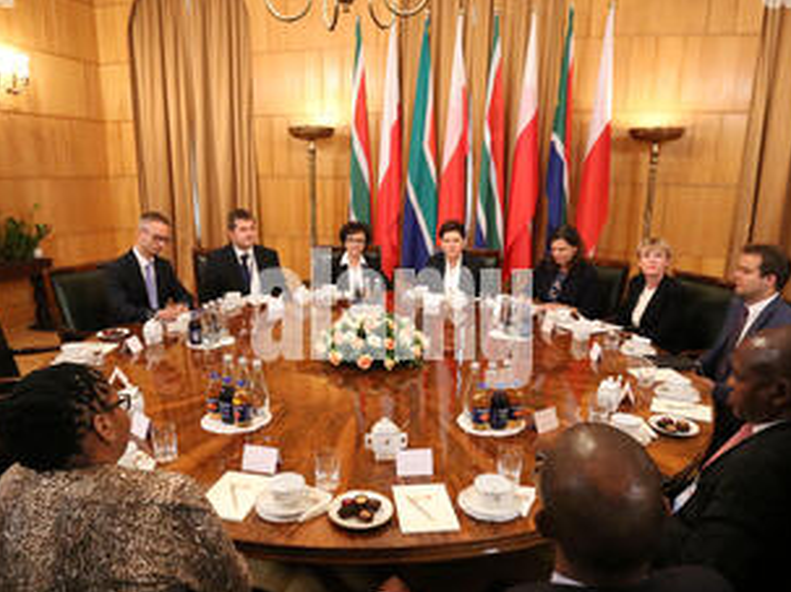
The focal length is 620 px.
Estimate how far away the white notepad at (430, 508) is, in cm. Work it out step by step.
Endpoints: (394, 511), (455, 511)
Physical size ≈ 16.5 cm
Apparent size = 455 − 394 = 61 px
Depth = focal length × physical size ÷ apparent size = 620 × 16.5 ÷ 61 = 167.7 cm
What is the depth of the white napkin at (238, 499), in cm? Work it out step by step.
Endpoints: (247, 473), (223, 519)
Physical size ≈ 14.6 cm
Apparent size = √((247 − 223)² + (519 − 473)²) = 52 px
Depth = focal length × physical size ÷ apparent size = 620 × 14.6 ÷ 52 = 174.1 cm
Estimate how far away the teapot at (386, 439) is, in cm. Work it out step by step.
Endpoints: (401, 429), (373, 458)
Physical size ≈ 12.9 cm
Apparent size = √((401 − 373)² + (458 − 429)²) = 40 px
Depth = focal length × physical size ÷ apparent size = 620 × 12.9 ÷ 40 = 199.9 cm
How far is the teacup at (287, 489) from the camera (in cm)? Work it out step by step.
Endpoints: (267, 488), (307, 488)
Physical size ≈ 10.8 cm
Apparent size = 307 − 267 = 40 px
Depth = focal length × physical size ÷ apparent size = 620 × 10.8 ÷ 40 = 167.4 cm
